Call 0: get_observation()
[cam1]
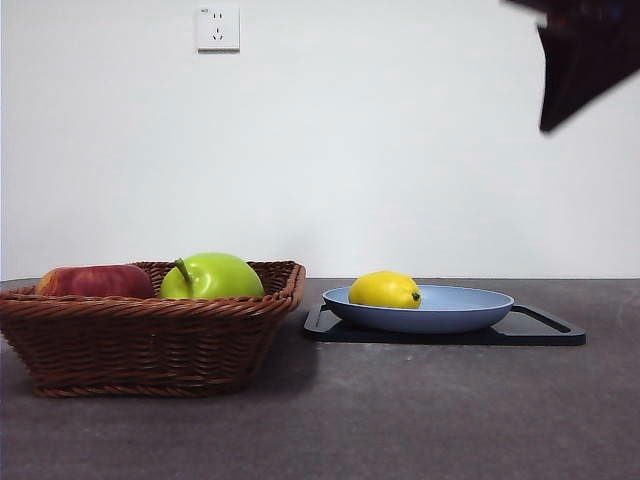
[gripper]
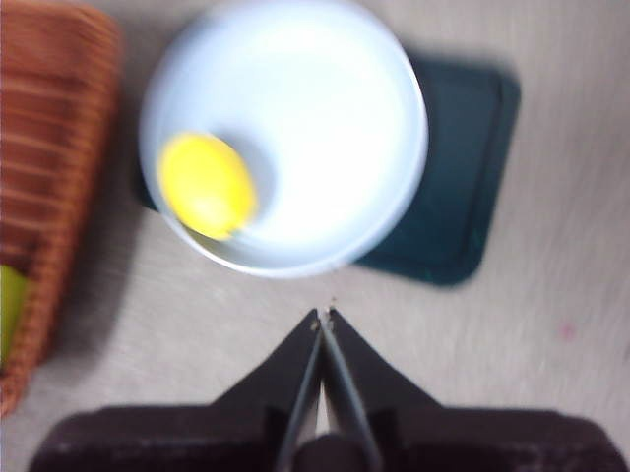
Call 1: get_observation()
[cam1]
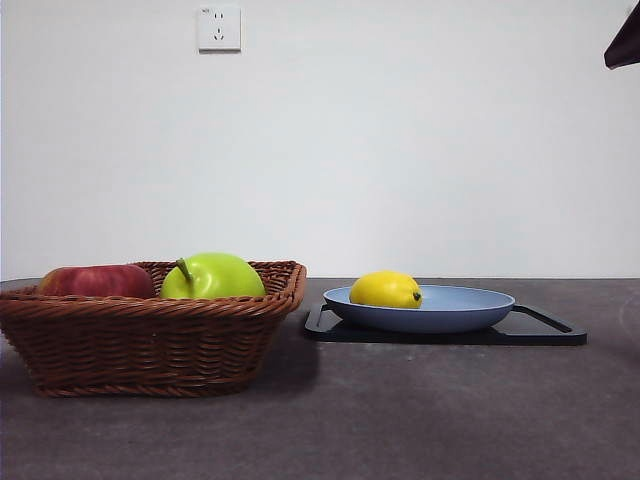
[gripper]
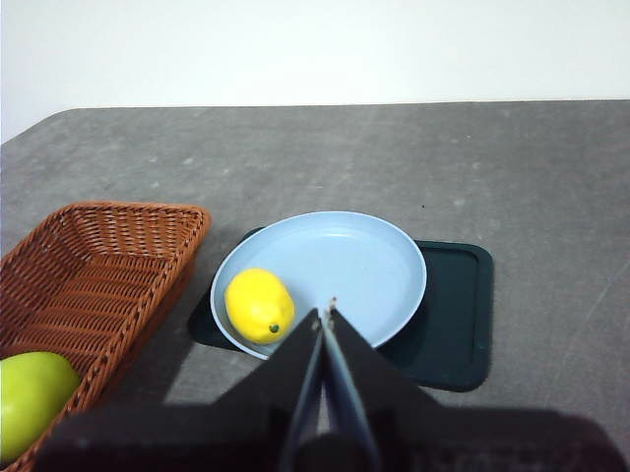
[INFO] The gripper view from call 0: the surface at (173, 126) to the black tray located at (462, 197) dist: 21.2cm
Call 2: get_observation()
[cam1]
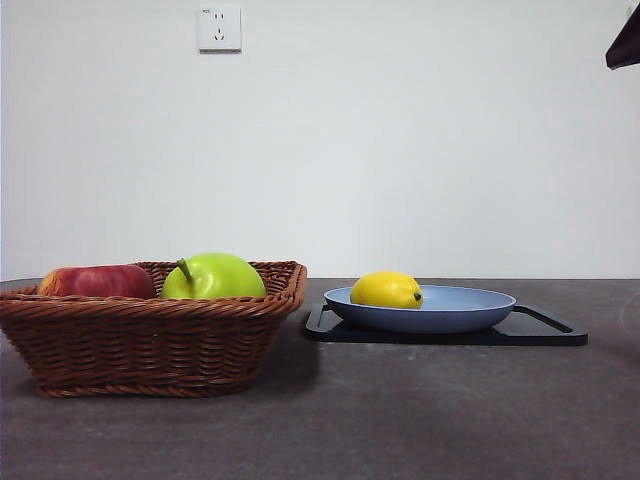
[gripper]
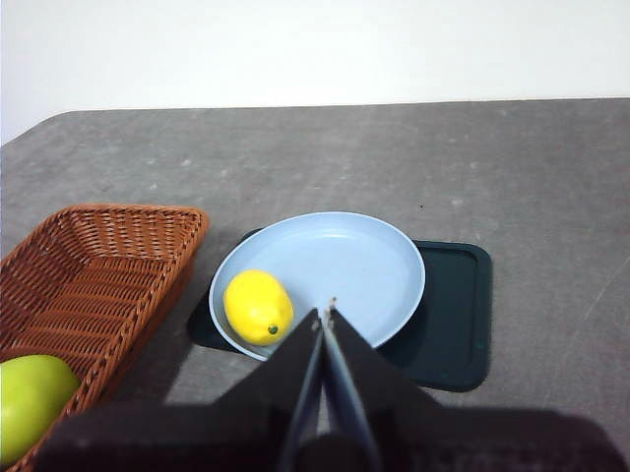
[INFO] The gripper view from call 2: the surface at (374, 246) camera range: 44.6cm
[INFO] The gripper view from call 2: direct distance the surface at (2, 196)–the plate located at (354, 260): 58.1cm
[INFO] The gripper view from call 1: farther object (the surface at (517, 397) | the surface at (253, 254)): the surface at (253, 254)
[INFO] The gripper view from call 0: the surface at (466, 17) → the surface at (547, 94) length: 8.2cm
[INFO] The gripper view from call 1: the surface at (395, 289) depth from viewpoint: 40.2cm
